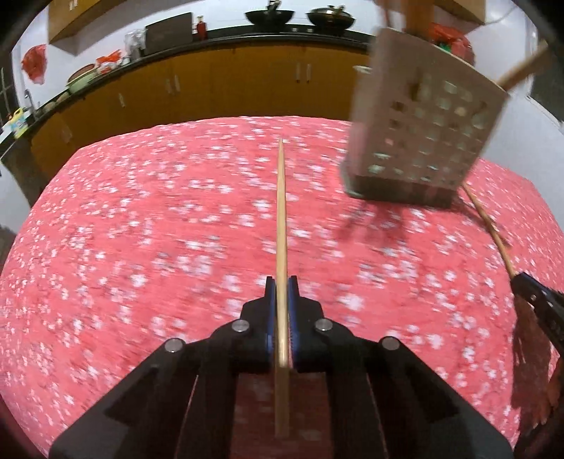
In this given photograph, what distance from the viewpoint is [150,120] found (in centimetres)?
111.5

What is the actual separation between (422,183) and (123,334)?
0.267m

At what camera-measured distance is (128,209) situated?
0.565 feet

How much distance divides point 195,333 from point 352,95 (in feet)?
4.637

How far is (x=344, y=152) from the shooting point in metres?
0.230

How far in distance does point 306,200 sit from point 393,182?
0.081 meters

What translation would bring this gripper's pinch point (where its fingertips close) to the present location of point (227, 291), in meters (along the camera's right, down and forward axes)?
(-0.033, 0.003, -0.001)

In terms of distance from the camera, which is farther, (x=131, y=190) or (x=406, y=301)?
(x=131, y=190)

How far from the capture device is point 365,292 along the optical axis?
12.9 cm

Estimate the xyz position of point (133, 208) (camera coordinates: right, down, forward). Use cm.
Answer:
(-14.3, -2.1, 17.4)

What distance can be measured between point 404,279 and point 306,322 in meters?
0.094

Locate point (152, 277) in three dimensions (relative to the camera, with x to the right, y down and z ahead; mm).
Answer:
(-91, 33, 131)

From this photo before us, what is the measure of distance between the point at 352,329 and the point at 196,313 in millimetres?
95

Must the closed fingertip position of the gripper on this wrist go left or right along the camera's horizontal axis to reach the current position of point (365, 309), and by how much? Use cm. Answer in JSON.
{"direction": "right", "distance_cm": 5.3}

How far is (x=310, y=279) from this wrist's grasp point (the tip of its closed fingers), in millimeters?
20

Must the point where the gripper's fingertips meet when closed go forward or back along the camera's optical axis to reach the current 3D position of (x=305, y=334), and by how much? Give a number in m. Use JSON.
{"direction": "back", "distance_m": 0.057}

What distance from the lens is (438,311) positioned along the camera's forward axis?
0.116 m

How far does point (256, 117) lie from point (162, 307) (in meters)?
0.268

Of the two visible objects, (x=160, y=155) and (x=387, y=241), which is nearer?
(x=387, y=241)

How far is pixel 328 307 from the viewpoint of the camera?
124 millimetres

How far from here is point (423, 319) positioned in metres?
0.114

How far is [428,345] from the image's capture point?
0.335 feet

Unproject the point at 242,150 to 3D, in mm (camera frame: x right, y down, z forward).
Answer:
(-43, -89, 228)

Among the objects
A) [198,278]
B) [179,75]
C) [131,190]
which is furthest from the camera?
[179,75]

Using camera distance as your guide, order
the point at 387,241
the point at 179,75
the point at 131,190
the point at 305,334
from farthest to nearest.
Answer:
the point at 179,75 → the point at 131,190 → the point at 387,241 → the point at 305,334

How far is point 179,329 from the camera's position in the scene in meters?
0.111

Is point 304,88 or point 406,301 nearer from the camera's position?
point 406,301
